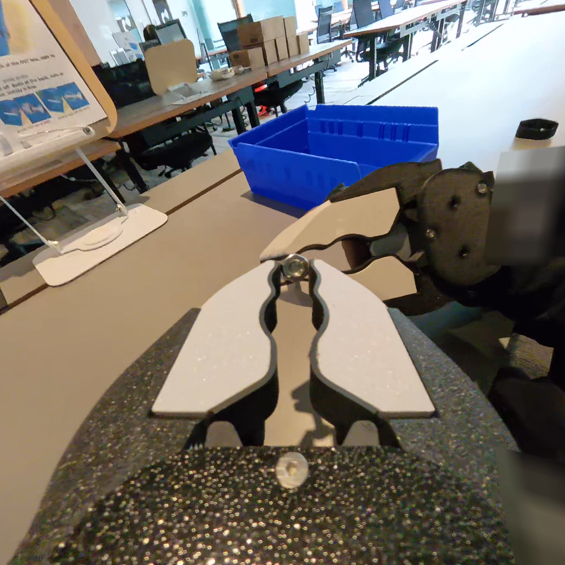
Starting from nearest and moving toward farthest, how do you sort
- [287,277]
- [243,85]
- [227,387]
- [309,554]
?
[309,554] < [227,387] < [287,277] < [243,85]

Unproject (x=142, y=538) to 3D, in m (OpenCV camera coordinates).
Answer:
(-0.021, 0.040, 0.042)

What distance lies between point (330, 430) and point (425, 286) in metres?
0.139

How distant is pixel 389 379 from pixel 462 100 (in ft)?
3.341

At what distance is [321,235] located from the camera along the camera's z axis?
0.526ft

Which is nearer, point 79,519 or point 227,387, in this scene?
point 79,519

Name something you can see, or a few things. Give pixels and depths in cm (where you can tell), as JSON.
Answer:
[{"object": "instruction sheet", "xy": [25, 70], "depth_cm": 44.5}, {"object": "grey table", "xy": [77, 331], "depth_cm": 36.9}, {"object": "small black ring", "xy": [537, 129]}, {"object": "white stand", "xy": [98, 241], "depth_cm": 52.5}, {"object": "silver bolt", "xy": [295, 266], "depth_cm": 14.3}, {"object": "blue plastic bin", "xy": [321, 161], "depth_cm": 36.1}]

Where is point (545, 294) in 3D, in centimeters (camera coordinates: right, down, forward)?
(20.9, 0.9, 20.4)

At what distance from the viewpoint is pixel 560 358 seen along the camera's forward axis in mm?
301

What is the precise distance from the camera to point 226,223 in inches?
19.48

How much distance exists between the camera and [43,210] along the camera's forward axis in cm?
307.9

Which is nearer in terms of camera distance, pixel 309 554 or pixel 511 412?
pixel 309 554

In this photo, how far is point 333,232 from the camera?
0.526ft

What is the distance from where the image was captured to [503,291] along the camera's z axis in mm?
211

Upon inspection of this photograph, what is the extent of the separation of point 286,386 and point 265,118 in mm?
4465

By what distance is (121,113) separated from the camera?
1911 millimetres

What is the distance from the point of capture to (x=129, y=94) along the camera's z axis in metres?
2.140

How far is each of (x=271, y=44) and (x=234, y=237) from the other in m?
2.655
